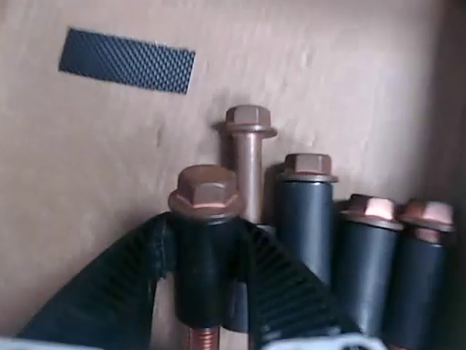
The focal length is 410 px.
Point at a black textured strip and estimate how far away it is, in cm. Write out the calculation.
Pixel: (121, 60)
Edge pixels: (64, 50), (190, 73)
Size in the image = sqrt((190 - 64)^2 + (73 - 50)^2) = 128 px
Actual size: about 4.9 cm
Depth = focal length * actual size / size in the image = 410 * 4.9 / 128 = 15.7 cm
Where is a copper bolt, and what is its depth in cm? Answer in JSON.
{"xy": [249, 128], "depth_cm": 14.1}
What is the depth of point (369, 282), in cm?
13.3
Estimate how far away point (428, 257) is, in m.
0.133
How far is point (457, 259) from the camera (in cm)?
13.5
